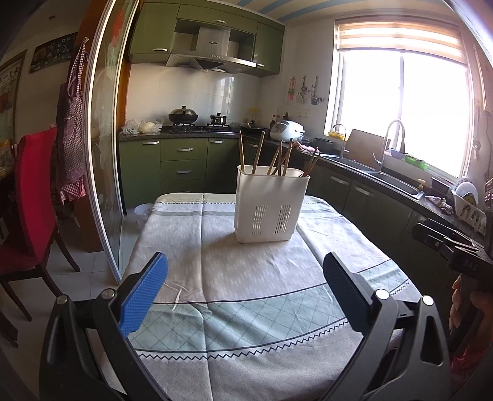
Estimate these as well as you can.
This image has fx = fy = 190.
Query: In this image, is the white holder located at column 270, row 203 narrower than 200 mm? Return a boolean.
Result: True
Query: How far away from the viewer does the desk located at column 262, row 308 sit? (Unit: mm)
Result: 259
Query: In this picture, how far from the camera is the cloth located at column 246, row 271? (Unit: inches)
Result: 13.0
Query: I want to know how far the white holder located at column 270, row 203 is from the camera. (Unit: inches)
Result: 14.7
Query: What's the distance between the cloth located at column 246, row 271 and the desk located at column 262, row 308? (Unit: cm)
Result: 8.4
